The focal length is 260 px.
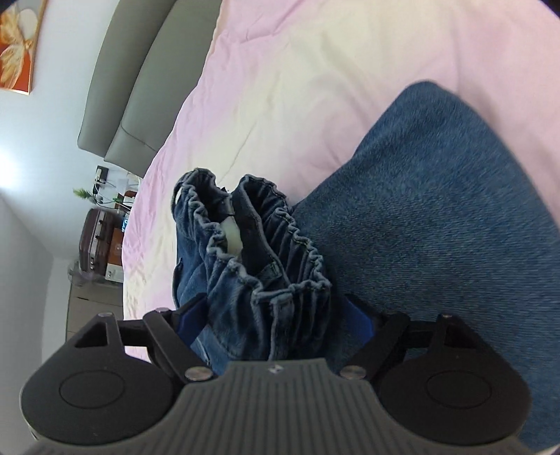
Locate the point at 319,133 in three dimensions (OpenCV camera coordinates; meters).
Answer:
(0.039, -0.090, 0.216)

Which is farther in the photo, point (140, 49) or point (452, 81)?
point (140, 49)

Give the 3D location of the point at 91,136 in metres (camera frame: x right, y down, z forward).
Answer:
(-0.962, -0.520, 1.052)

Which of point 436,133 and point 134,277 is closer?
point 436,133

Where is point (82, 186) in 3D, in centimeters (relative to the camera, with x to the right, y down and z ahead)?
(-143.0, -36.2, 152.8)

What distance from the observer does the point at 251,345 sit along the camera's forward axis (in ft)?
0.399

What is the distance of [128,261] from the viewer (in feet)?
2.934

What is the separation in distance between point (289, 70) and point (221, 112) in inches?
7.89

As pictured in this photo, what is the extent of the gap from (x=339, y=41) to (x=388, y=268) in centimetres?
23.2

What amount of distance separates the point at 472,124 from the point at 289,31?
1.054ft

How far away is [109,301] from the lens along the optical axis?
2689 mm

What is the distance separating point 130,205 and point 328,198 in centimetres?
182.7

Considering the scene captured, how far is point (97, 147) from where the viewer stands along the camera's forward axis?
1.114 m

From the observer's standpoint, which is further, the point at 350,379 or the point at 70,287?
the point at 70,287

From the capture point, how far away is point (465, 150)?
0.107 m

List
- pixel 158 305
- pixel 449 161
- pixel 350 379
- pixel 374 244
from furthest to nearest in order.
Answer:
pixel 158 305
pixel 374 244
pixel 449 161
pixel 350 379

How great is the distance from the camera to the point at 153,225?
0.696 meters

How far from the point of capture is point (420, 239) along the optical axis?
125 mm

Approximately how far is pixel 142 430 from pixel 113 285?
135.94 inches

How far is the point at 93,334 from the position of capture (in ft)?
0.230

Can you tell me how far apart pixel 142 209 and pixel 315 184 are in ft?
2.433

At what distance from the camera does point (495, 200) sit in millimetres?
93

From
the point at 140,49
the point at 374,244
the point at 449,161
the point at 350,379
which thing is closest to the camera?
the point at 350,379
